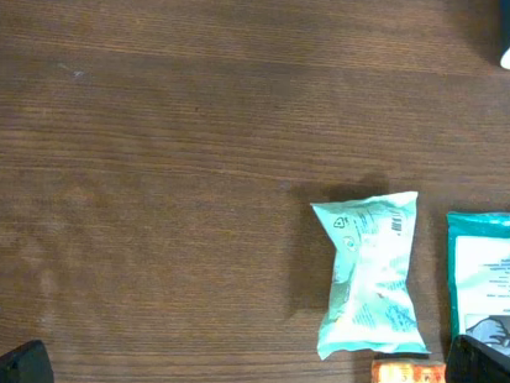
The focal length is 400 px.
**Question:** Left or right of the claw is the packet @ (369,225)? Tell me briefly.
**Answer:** The packet @ (369,225)? right.

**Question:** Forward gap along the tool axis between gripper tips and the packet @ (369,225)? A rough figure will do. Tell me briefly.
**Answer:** 19 cm along the approach axis.

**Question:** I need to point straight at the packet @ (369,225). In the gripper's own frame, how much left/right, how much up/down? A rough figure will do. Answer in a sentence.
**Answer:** Go 9 cm right and 6 cm down.

